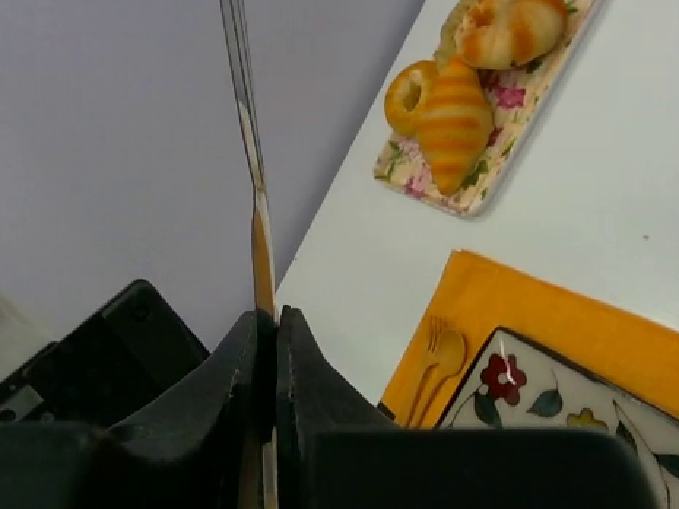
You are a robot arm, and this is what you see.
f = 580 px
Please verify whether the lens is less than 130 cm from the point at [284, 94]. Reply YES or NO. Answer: YES.
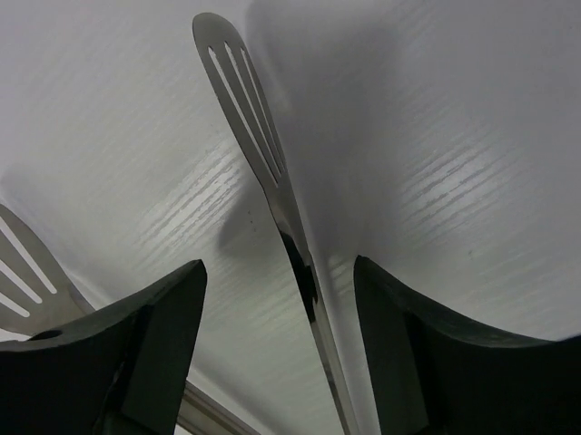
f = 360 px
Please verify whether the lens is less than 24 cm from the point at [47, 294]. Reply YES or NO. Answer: YES.
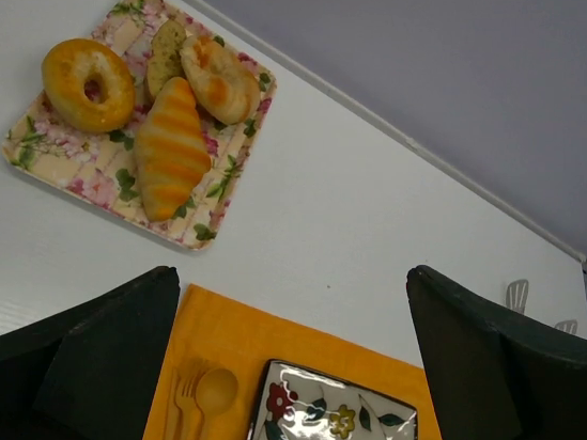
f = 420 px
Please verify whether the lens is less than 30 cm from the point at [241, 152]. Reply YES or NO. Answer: NO.
